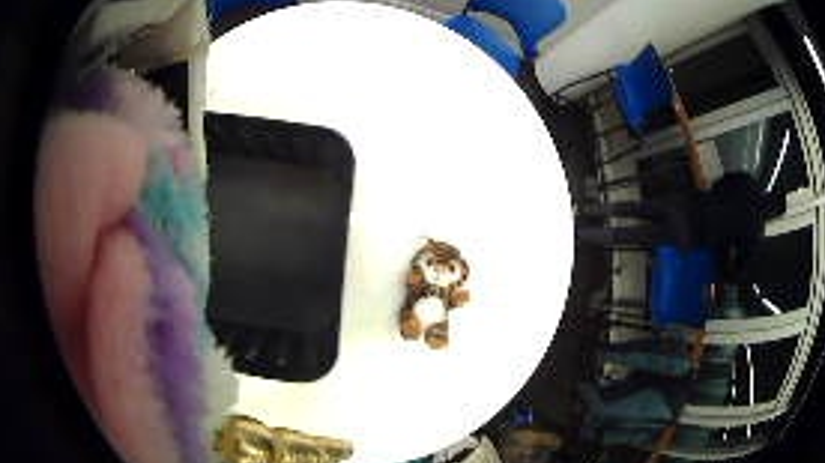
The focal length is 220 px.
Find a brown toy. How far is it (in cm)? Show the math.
Position in the image: (437, 276)
Edge pixels: (428, 344), (445, 244)
Span in pixels = sqrt((445 - 428)**2 + (344 - 244)**2) = 101 px
Real span ~ 15.7 cm
Distance from the camera = focal length * real span / span in pixels = 220 * 15.7 / 101 = 34.2 cm
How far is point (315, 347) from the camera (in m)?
0.243
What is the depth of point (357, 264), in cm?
34.4
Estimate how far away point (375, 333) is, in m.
0.334
